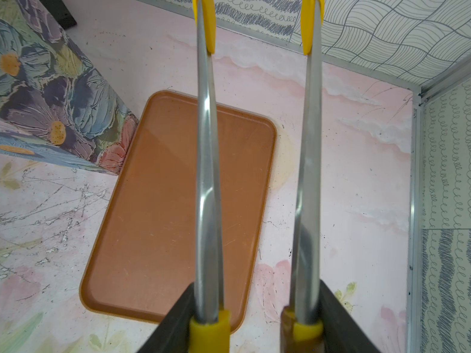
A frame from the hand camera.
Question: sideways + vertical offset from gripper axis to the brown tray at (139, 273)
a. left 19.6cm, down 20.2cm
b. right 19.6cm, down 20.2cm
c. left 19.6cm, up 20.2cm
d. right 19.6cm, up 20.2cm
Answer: a. left 19.6cm, down 20.2cm

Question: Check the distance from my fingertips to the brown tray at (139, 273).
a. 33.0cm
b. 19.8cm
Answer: a. 33.0cm

